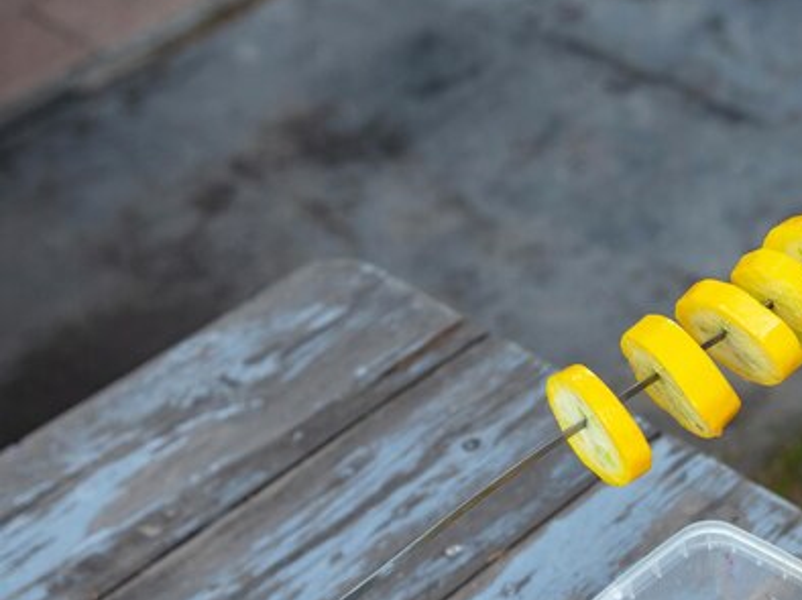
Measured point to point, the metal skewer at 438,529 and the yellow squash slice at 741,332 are 140 mm apart.
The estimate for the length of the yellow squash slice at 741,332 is 52 mm.
